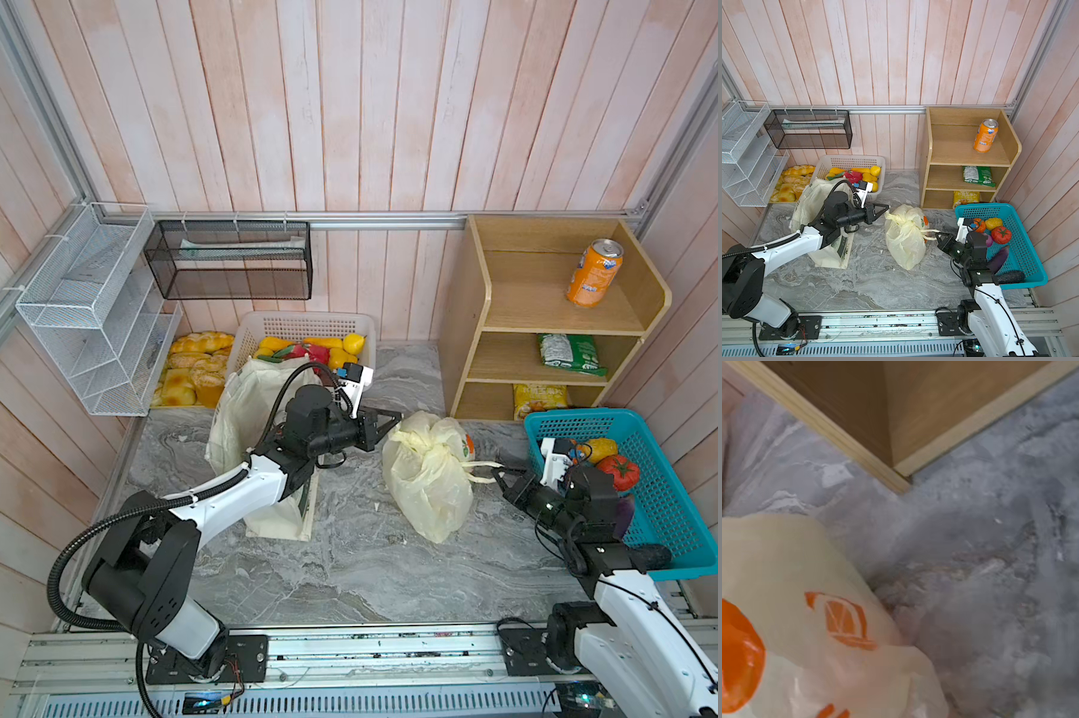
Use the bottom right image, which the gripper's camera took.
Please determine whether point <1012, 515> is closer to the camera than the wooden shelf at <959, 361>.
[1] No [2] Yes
2
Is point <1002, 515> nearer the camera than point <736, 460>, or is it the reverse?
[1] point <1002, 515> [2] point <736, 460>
1
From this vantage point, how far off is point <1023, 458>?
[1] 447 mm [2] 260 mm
2
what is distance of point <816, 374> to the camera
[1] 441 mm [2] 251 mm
2
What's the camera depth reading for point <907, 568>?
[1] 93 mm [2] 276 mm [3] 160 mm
2
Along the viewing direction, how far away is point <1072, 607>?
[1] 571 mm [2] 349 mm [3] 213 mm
3
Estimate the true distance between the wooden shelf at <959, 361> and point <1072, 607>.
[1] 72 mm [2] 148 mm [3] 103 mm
2
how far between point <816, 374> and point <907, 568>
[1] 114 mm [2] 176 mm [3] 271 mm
1
